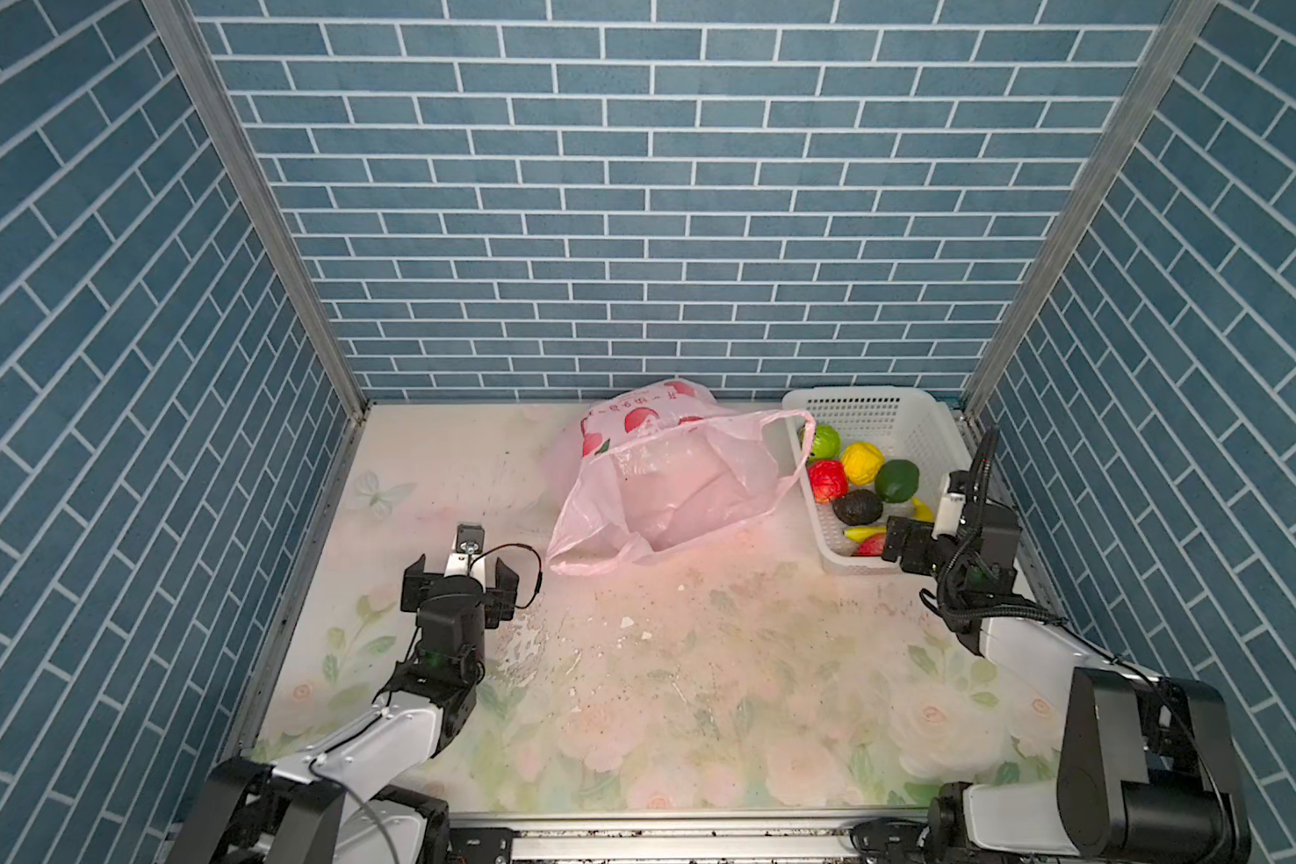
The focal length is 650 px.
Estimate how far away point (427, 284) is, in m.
1.070
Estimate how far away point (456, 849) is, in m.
0.753
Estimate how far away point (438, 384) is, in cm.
125.2
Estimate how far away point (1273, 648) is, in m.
0.678
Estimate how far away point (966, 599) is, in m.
0.703
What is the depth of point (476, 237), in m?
1.007
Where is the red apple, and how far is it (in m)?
(827, 479), 1.038 m
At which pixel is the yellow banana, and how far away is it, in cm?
(851, 534), 101.7 cm
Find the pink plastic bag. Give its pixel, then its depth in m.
(660, 469), 1.133 m
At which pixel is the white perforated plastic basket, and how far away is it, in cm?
(907, 424), 116.1 cm
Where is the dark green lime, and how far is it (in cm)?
(896, 480), 106.8 cm
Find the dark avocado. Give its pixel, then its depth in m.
(858, 507), 1.020 m
